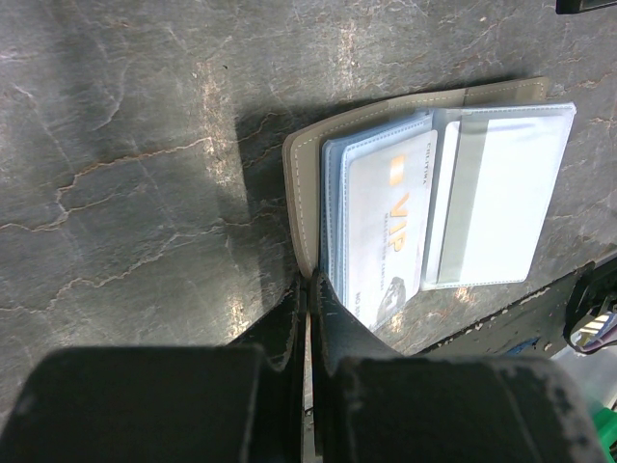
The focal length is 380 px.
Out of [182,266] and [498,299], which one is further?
[498,299]

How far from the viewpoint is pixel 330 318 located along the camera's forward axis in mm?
97

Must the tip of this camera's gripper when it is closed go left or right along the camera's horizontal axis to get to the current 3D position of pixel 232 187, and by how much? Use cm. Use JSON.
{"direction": "left", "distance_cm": 2.7}

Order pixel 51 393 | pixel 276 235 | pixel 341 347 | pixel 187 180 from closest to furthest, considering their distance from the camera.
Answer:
pixel 51 393 < pixel 341 347 < pixel 187 180 < pixel 276 235

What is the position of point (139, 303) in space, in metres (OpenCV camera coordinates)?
(-0.063, 0.025, 0.134)

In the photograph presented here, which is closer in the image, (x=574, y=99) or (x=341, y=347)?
(x=341, y=347)

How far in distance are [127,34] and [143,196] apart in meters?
0.046

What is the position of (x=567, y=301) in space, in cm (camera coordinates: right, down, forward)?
(25.0, 6.8, 36.9)

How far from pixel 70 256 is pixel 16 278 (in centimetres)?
1.5

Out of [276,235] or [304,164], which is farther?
[276,235]

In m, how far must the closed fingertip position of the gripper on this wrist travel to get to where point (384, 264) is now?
0.035

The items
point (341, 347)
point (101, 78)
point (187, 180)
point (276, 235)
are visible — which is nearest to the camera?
point (341, 347)

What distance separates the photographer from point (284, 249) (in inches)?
6.24

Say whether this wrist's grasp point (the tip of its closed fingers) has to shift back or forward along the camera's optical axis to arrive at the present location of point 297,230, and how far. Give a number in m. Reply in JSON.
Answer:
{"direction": "back", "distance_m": 0.020}

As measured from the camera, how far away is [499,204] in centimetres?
18.0

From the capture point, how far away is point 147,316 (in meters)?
0.138

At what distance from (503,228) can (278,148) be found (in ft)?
0.398

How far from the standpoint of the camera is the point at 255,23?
115 mm

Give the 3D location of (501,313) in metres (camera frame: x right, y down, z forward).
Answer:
(0.150, 0.065, 0.301)

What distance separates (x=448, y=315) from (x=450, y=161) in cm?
13.2

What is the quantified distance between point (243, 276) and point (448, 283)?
0.110 meters

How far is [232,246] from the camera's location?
145mm

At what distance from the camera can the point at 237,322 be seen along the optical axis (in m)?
0.162

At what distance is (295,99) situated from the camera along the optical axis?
13.3cm

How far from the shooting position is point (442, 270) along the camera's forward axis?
194 millimetres

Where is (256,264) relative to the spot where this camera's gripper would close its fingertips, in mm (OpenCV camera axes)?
(-21, -7, 5)
